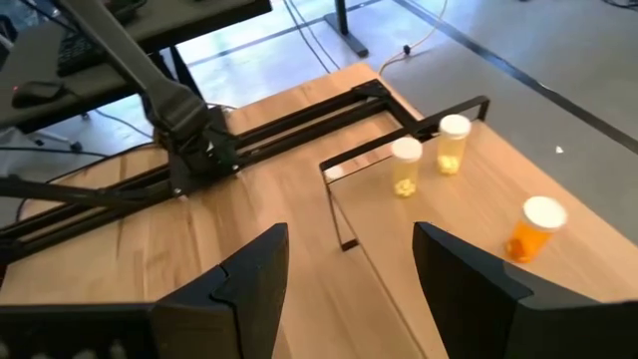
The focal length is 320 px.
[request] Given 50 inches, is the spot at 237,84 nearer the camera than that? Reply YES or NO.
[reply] NO
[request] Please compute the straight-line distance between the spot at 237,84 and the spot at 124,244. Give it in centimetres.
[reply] 201.0 centimetres
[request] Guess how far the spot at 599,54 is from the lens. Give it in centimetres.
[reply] 190.9 centimetres
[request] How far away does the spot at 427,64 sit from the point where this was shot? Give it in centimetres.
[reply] 211.5 centimetres
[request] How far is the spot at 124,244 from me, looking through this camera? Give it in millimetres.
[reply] 524 millimetres
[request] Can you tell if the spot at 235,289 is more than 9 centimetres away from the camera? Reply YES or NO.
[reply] NO
